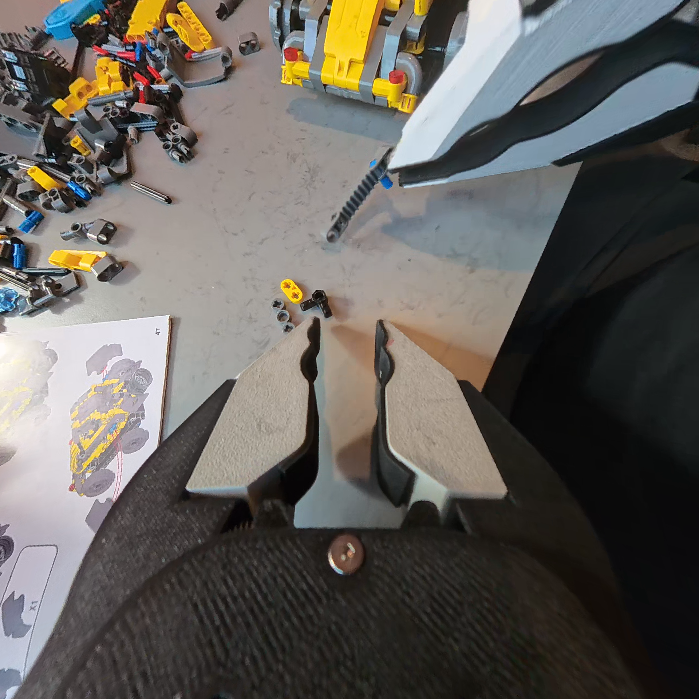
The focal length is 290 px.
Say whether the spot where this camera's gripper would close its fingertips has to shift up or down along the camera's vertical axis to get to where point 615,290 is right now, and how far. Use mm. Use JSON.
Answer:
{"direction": "up", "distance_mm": 25}

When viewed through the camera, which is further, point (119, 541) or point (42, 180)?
point (42, 180)

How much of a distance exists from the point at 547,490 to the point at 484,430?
0.018 meters

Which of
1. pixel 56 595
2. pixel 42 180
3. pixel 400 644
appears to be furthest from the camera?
pixel 42 180

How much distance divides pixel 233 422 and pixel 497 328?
0.131 m

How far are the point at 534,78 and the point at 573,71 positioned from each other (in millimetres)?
43

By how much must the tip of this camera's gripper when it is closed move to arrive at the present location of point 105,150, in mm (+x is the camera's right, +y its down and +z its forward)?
(-163, -118, 43)

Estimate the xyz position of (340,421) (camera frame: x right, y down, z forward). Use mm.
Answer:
(-4, 36, 145)

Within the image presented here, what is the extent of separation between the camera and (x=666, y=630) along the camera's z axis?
10.8cm

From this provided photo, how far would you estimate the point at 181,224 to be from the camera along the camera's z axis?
0.607 feet

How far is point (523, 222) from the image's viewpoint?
161 mm

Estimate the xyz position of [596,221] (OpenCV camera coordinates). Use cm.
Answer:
(19.9, -10.3, 23.5)

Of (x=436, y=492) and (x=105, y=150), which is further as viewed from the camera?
(x=105, y=150)

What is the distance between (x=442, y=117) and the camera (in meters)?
0.109

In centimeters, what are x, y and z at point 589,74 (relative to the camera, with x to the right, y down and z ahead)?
(8.4, -9.6, 10.2)

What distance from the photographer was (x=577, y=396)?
17.2 cm

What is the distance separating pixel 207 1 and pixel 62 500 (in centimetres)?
36.7

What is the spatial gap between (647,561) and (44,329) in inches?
12.62

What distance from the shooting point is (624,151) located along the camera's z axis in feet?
0.818

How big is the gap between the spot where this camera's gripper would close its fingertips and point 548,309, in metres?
0.180

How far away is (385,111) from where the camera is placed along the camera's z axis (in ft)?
0.625

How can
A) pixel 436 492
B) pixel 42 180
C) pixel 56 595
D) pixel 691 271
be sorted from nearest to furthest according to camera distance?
1. pixel 436 492
2. pixel 56 595
3. pixel 691 271
4. pixel 42 180

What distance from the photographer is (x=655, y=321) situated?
152mm

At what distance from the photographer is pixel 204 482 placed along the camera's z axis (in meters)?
0.065

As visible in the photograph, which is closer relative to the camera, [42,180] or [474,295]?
[474,295]

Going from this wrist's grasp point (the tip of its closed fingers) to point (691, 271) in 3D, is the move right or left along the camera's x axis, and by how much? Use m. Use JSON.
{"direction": "right", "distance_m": 0.181}

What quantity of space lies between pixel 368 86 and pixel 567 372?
0.207 metres
